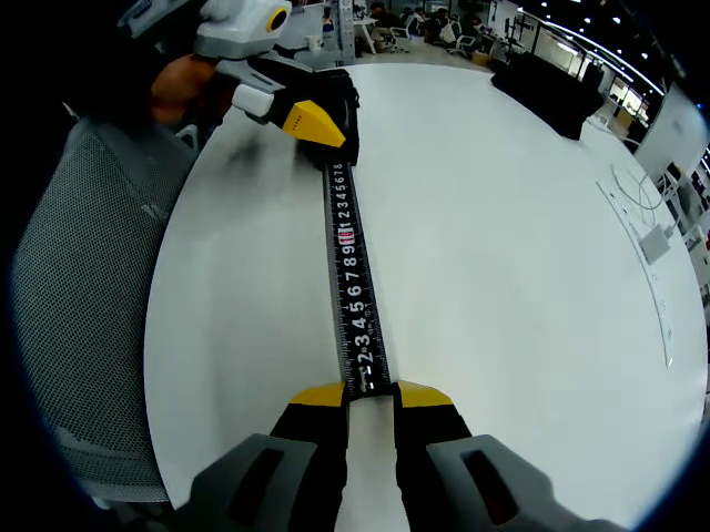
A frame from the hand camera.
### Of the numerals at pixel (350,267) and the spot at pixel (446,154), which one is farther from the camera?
The spot at pixel (446,154).

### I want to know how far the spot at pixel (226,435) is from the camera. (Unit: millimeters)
About 109 mm.

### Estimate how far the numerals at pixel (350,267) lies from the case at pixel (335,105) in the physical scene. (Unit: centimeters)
About 13.3 cm.

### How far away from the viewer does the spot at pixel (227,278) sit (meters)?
About 0.159 m.

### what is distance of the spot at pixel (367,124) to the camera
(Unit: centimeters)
About 23.7 cm.

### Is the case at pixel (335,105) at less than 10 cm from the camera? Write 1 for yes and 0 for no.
0

